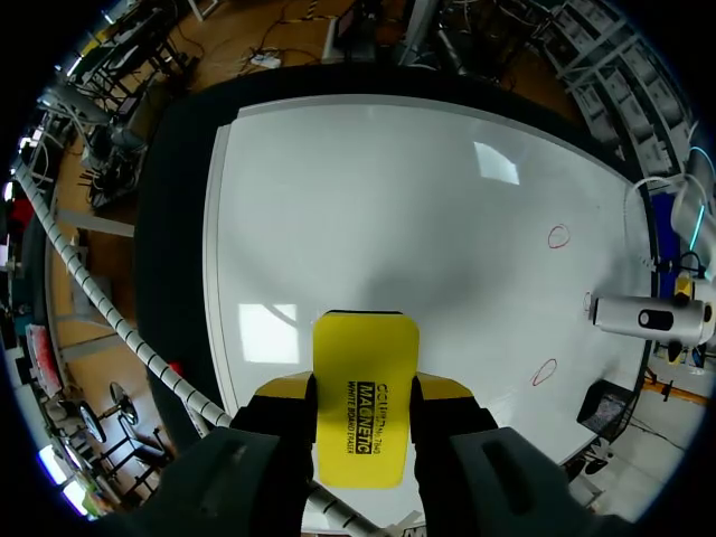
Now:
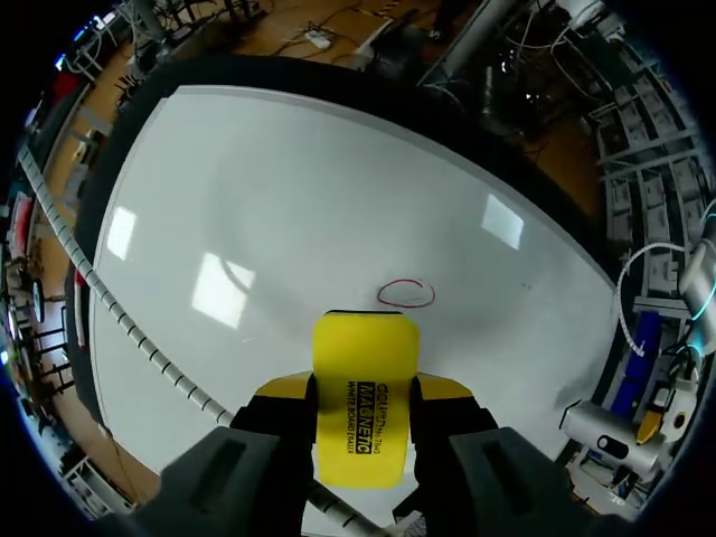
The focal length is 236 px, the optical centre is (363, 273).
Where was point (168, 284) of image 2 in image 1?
hidden
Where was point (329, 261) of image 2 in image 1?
[519, 230]
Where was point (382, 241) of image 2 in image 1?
[536, 205]
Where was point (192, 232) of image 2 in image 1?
[399, 249]
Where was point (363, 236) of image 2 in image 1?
[527, 205]
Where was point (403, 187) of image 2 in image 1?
[528, 162]
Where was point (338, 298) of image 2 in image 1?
[532, 255]
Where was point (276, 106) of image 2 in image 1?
[407, 110]
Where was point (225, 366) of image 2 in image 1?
[473, 360]
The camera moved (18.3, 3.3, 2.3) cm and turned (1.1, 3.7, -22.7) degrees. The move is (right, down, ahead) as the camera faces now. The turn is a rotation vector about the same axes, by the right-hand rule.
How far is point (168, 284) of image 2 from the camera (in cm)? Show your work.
Same point in image 1: hidden, so can't triangulate
Depth by eye ≈ 17.3 cm
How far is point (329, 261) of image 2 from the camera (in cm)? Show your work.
Same point in image 1: (519, 230)
Lens distortion: too large to triangulate
Depth by eye ≈ 19.4 cm
